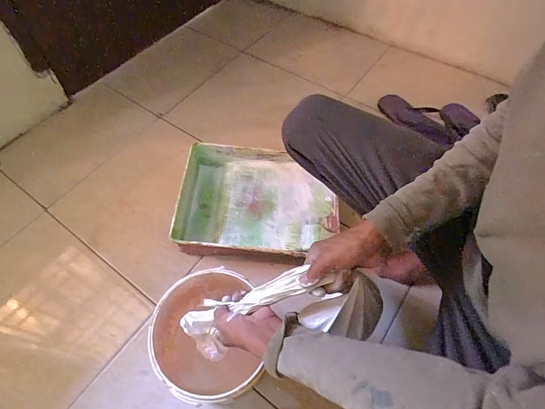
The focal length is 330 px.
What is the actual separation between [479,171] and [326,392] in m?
0.293

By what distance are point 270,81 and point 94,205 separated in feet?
2.077

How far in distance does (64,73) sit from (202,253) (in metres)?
0.720

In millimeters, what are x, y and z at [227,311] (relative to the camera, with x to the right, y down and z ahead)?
(-64, 152, 466)

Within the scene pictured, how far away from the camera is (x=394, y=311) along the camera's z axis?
0.719 m

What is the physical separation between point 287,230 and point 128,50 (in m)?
0.724

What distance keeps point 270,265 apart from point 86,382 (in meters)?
0.422

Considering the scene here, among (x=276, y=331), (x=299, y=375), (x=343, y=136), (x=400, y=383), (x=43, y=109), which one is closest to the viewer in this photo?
(x=400, y=383)

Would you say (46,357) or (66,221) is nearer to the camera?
(46,357)

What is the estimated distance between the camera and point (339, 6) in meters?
1.192

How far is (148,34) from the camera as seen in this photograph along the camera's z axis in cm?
92.5

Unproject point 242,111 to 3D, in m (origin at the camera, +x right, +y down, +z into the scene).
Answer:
(-0.095, -0.286, 1.014)

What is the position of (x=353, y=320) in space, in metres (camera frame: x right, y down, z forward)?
(0.111, 0.160, 0.467)

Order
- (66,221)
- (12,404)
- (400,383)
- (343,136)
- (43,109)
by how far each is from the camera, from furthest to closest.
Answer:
(43,109) → (66,221) → (12,404) → (343,136) → (400,383)

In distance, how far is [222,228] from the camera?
75.2 cm

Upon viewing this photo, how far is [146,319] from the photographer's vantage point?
2.123 feet

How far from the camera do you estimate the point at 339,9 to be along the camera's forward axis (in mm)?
1199

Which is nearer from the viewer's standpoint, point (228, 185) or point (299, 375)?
point (299, 375)

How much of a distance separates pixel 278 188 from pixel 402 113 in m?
0.406

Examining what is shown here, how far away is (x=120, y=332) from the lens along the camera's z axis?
65.6 cm

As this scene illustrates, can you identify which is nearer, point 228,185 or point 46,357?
point 46,357

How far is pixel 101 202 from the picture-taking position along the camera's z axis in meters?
0.802

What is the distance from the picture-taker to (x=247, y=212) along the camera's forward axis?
0.773 m
